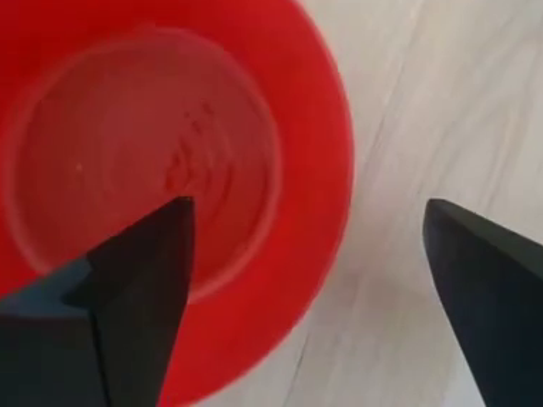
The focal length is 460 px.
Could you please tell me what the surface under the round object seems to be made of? It seems to be made of pale wood or a wood-look laminate.
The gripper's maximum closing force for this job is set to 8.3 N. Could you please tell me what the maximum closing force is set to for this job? 8.3 N
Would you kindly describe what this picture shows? A red, round, bowl-like object sits on a light wood-grain surface, with two dark gripper fingers reaching in from the lower edges of the view.
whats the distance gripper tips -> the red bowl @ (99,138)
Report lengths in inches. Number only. 4.0
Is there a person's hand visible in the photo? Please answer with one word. No
